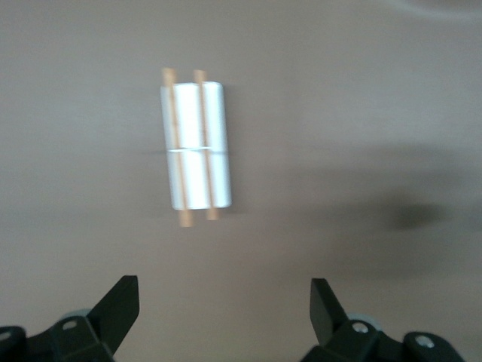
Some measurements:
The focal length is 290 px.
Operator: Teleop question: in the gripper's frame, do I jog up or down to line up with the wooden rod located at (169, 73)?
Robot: up
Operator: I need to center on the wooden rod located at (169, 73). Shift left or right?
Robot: left
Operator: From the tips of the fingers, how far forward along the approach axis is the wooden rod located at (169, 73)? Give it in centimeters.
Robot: 28.0
